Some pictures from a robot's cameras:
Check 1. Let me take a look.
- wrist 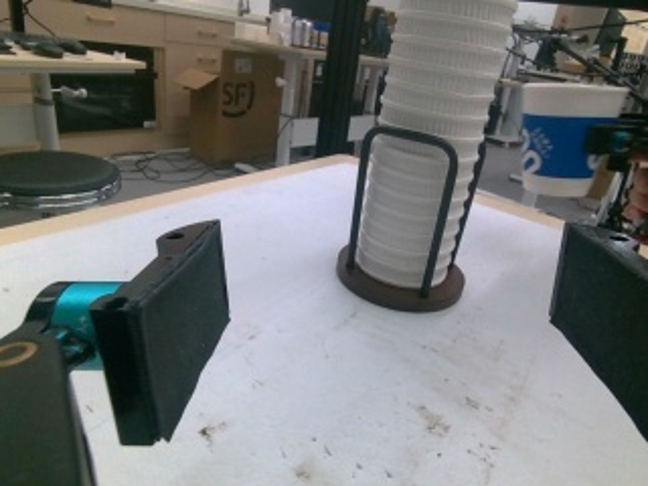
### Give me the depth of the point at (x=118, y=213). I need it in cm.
Maybe 42.6 centimetres.

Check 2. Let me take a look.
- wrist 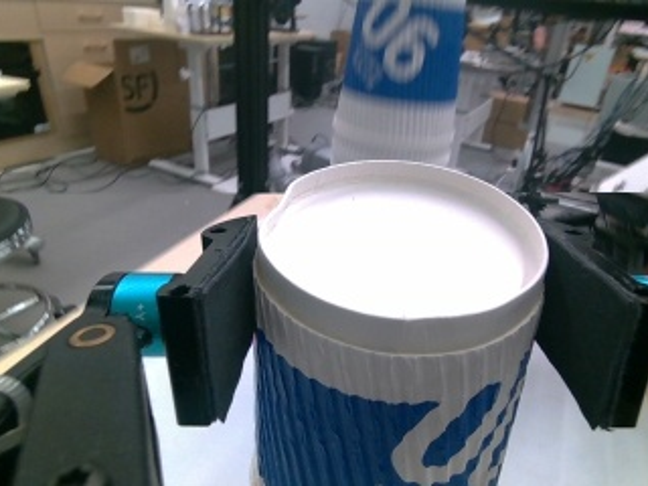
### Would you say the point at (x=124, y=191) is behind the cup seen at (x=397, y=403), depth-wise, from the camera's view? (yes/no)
yes

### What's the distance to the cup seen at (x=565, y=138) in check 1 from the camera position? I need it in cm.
Roughly 35.0 centimetres.

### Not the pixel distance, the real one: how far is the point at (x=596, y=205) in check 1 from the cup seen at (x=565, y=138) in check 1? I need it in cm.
Approximately 308.8 centimetres.

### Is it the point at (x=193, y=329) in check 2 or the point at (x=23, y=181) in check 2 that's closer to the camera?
The point at (x=193, y=329) in check 2.

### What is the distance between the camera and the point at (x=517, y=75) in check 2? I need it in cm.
About 147.1 centimetres from the camera.

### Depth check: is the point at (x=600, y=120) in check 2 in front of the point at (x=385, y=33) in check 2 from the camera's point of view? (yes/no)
no

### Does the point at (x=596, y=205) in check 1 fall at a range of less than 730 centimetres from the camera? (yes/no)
yes

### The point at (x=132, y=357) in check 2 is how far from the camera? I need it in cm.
It's about 6.4 centimetres away.

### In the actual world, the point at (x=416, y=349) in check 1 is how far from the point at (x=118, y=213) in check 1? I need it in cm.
Approximately 30.6 centimetres.

